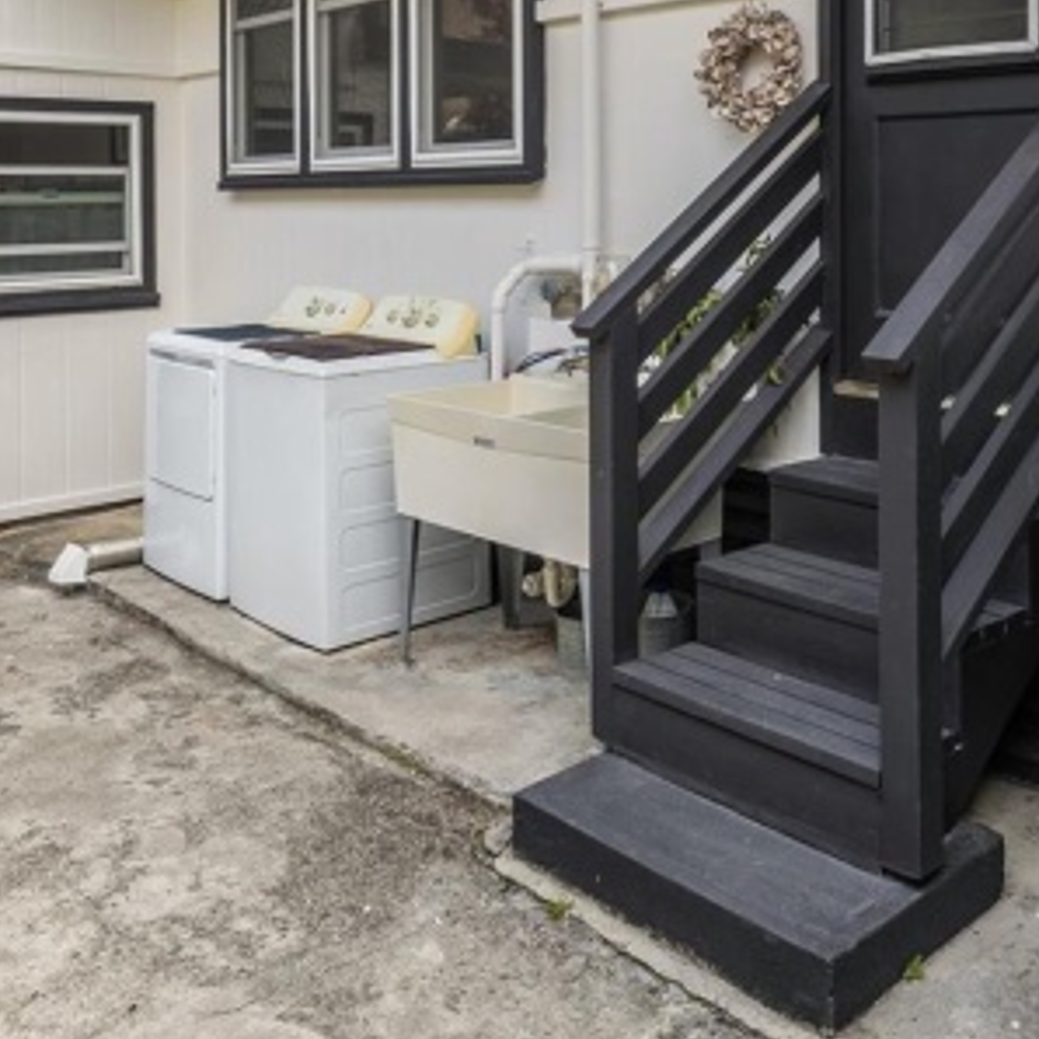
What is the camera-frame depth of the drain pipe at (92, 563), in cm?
505.1
